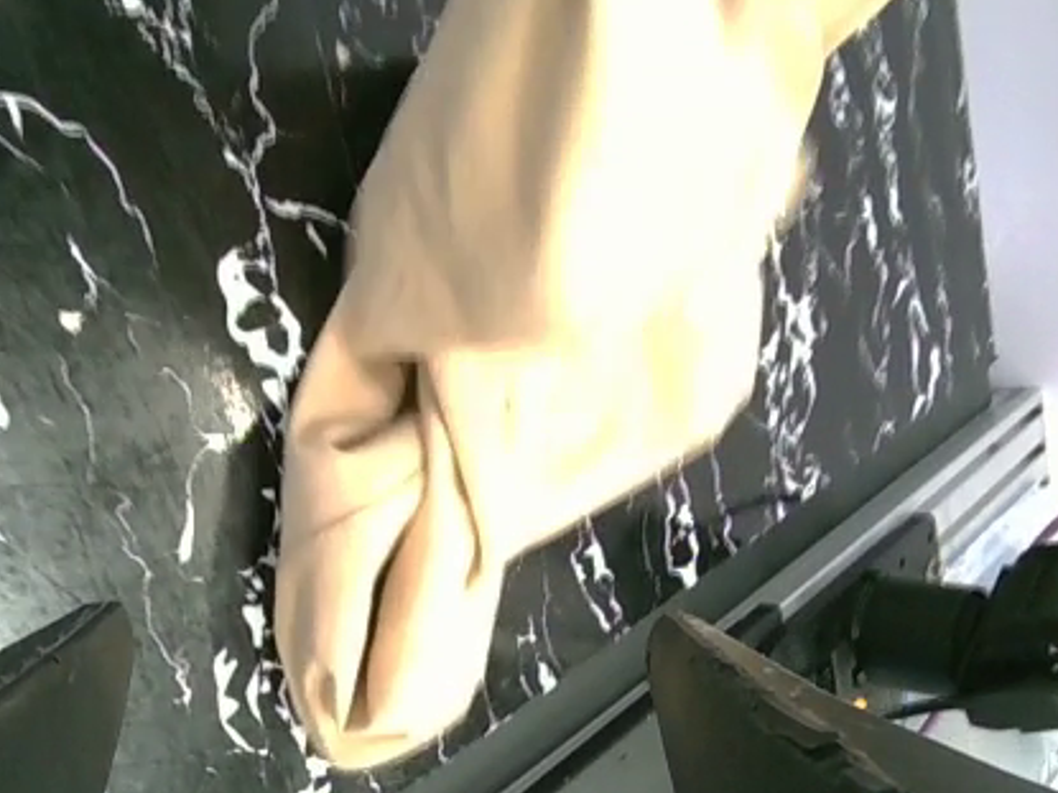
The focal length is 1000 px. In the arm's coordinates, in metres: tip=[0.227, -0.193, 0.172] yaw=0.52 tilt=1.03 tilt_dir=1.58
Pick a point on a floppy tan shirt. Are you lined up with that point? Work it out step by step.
Floppy tan shirt: at (541, 335)
Spot straight below the gripper: (19, 559)
Gap right in the image: about 0.109 m
Gap up in the image: about 0.063 m
Image right, in the arm's axes = (cos(yaw), sin(yaw)) = (cos(0.52), sin(0.52)) = (0.868, 0.497)
Image up, in the arm's axes = (-sin(yaw), cos(yaw)) = (-0.497, 0.868)
Move = gap right * image right + gap up * image up = 0.109 * (0.868, 0.497) + 0.063 * (-0.497, 0.868) = (0.063, 0.109) m
Target = tip + move = (0.227, -0.193) + (0.063, 0.109) = (0.290, -0.084) m
Length of the move = sqrt(0.063^2 + 0.109^2) = 0.126 m
Lined up (within 0.02 m)? 0.126 >= 0.02, so no
